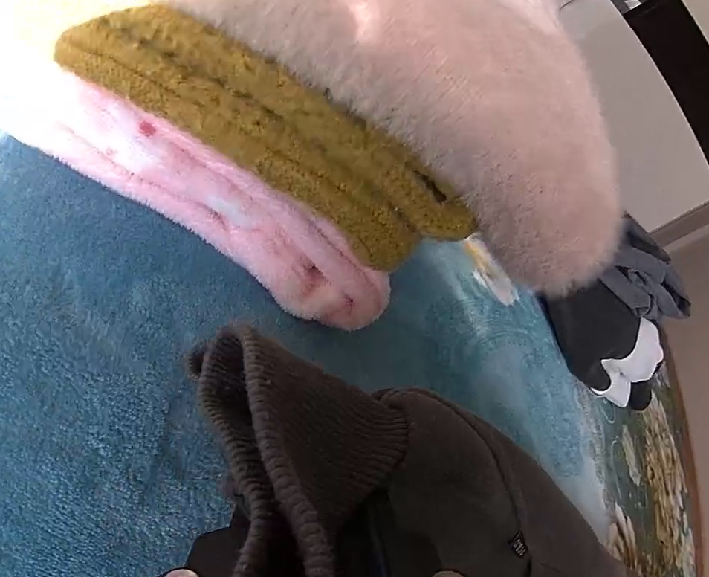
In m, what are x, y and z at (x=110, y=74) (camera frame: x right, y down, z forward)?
(-0.079, -0.078, 0.128)

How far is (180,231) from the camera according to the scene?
0.604 feet

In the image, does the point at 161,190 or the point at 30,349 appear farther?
the point at 161,190

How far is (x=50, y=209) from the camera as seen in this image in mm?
144

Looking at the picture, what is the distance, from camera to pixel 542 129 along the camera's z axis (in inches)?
4.86

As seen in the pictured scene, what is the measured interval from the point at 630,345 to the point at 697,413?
2440mm

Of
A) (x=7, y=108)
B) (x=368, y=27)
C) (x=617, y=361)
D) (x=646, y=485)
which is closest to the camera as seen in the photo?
(x=368, y=27)

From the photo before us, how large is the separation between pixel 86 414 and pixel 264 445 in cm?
7.0

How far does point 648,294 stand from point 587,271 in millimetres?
389

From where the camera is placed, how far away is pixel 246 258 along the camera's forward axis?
19.6cm

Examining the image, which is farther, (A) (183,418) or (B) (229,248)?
(B) (229,248)

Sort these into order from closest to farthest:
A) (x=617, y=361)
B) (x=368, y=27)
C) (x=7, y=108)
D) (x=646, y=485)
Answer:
(x=368, y=27), (x=7, y=108), (x=617, y=361), (x=646, y=485)

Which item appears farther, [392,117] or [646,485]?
[646,485]

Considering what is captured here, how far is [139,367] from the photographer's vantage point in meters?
0.14

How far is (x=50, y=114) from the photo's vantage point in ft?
0.48

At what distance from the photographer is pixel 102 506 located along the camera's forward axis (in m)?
0.11

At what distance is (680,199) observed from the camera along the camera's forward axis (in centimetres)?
165.8

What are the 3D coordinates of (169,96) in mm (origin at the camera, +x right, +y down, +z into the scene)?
(-60, -68, 137)

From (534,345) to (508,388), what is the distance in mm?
96

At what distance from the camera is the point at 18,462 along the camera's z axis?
98 mm

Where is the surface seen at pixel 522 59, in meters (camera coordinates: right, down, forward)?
(0.054, -0.075, 0.127)

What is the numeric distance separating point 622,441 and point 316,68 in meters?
0.59

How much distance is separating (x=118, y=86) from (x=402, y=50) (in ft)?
0.31
